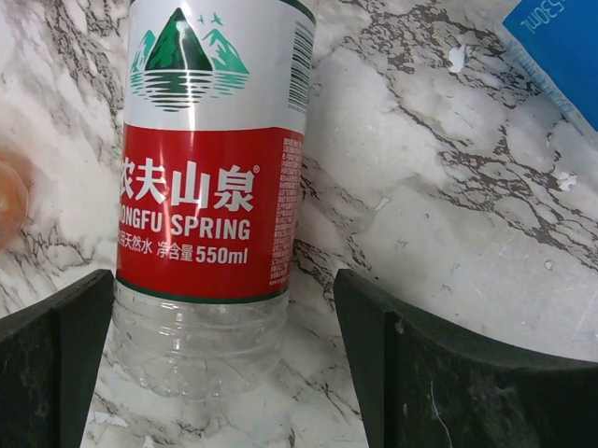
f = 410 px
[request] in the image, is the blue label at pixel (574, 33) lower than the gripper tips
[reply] No
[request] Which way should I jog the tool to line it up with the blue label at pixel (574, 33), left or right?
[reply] Right
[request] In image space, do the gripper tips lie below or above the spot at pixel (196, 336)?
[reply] Above
